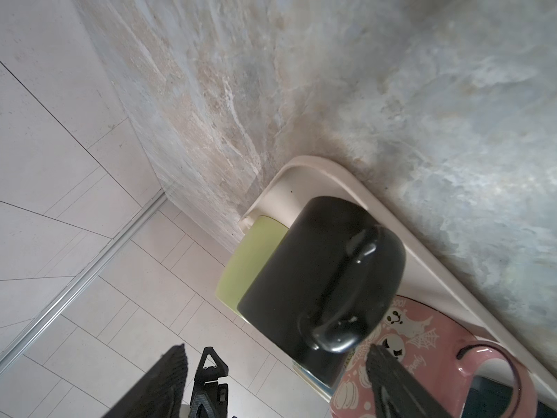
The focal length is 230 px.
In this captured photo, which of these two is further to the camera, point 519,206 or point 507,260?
point 507,260

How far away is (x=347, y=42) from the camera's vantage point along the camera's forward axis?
9.7 centimetres

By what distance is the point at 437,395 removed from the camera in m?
0.175

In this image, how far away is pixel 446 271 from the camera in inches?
5.84

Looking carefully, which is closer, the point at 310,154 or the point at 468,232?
the point at 468,232

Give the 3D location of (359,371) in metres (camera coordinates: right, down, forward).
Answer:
(0.074, 0.139, 0.207)

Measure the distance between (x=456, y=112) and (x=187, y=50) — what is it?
16.5 cm

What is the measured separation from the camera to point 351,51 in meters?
0.098

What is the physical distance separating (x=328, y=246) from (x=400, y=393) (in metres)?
0.087

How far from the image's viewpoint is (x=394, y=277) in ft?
0.383

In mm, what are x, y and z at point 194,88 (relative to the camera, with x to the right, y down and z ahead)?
(-69, -91, 196)

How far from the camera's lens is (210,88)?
0.183 metres

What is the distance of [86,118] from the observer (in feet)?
1.067

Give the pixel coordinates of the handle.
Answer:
(344,289)

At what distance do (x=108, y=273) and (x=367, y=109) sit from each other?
87.7 centimetres

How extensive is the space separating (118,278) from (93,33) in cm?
69.5

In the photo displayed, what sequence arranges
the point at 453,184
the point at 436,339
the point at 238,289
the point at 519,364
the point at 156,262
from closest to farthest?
the point at 453,184 < the point at 519,364 < the point at 436,339 < the point at 238,289 < the point at 156,262

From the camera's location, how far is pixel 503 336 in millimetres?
149
